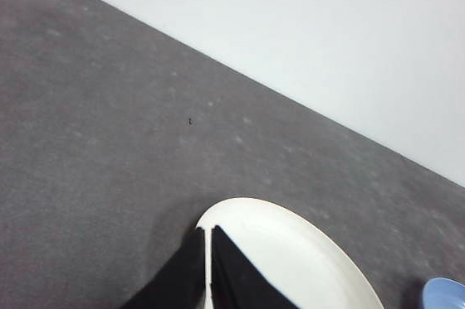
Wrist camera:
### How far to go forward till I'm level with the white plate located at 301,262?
21.3 cm ahead.

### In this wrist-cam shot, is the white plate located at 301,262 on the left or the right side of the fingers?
Looks like right.

